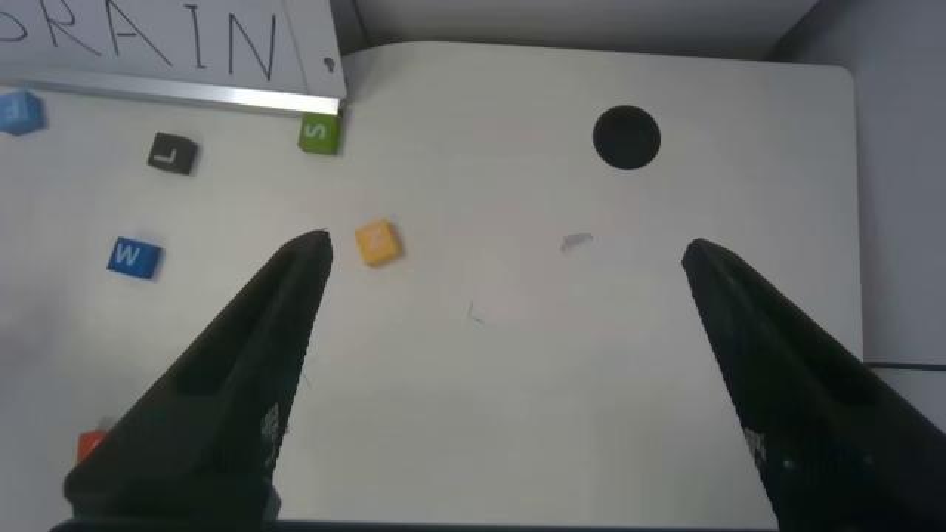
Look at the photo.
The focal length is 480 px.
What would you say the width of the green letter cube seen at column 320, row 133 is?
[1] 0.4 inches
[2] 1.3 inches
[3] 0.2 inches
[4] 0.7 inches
2
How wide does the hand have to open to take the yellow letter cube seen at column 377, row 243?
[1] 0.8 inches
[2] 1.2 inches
2
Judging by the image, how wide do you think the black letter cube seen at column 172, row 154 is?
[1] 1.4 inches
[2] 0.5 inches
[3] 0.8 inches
1
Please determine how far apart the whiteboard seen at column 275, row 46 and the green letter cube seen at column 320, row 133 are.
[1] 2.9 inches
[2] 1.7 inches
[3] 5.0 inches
1
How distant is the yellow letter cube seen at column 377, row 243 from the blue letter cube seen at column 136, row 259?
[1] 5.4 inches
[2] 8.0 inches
2
